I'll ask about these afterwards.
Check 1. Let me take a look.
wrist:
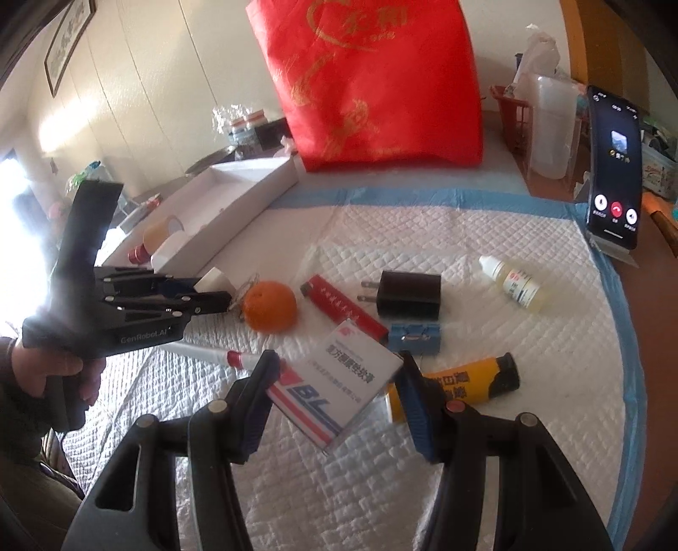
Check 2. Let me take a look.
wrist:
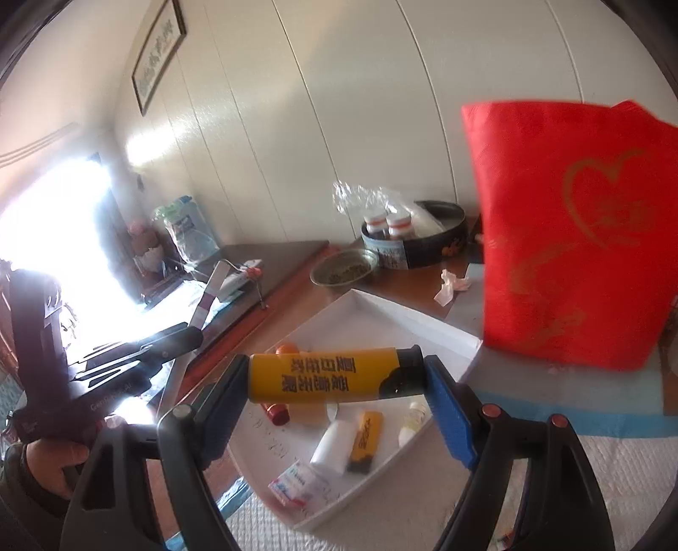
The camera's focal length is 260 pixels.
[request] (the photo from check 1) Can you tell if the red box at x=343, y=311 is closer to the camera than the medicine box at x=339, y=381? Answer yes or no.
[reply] No
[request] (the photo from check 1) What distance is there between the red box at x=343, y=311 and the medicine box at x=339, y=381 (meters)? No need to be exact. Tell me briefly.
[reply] Estimated: 0.08 m.
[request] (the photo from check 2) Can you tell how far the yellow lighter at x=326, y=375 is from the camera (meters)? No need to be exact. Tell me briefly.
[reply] 0.10 m from the camera.
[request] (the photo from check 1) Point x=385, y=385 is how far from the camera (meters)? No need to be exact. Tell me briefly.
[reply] Looks like 0.09 m.
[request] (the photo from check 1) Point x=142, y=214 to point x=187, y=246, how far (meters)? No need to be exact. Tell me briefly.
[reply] About 0.81 m.
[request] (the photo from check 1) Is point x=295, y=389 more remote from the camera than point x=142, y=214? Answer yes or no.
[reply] No
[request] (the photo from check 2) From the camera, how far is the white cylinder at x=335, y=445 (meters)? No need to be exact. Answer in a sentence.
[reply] The camera is 0.23 m from the white cylinder at x=335, y=445.
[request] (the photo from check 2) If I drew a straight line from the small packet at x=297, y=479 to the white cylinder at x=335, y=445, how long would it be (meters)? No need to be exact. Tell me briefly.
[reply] Roughly 0.06 m.
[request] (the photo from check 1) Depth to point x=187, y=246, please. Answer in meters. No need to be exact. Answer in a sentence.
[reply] I'd estimate 0.25 m.
